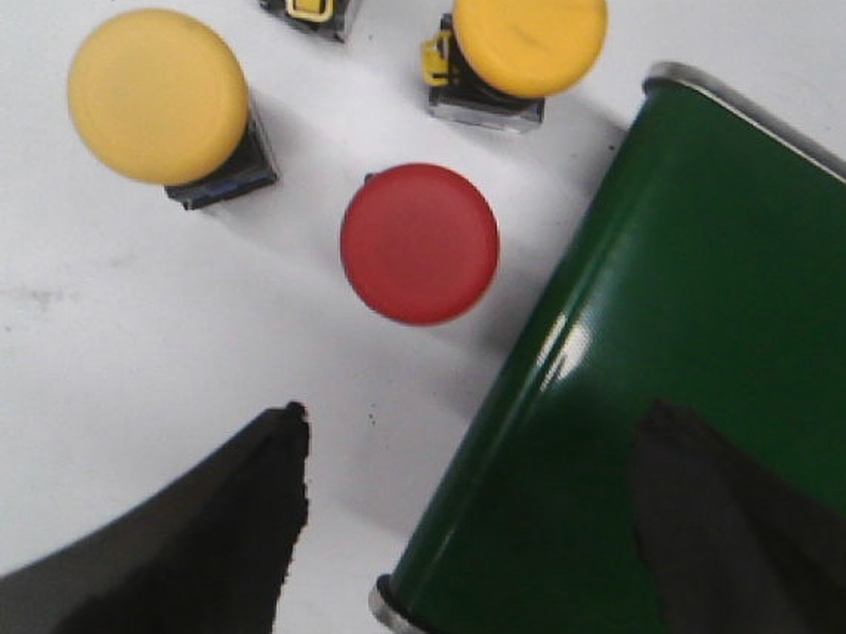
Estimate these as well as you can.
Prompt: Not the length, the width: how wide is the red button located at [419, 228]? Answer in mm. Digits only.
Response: 37

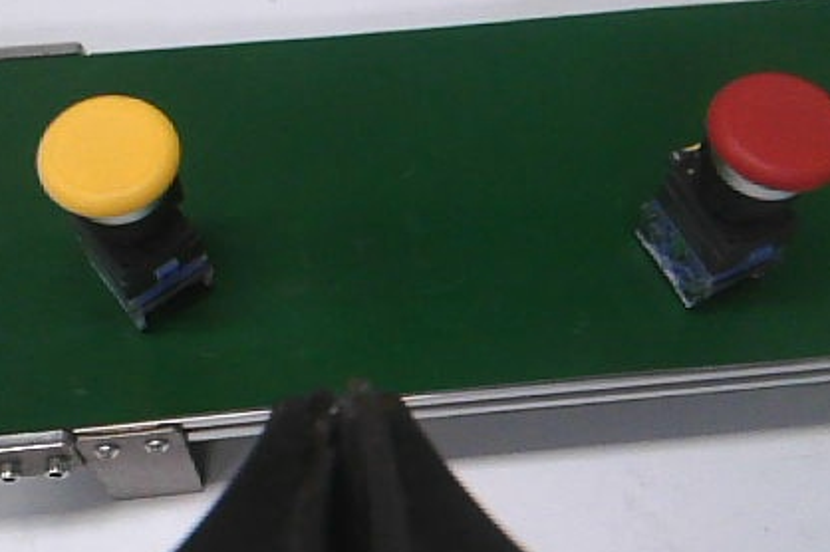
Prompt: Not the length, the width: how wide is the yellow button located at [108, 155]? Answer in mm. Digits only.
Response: 38

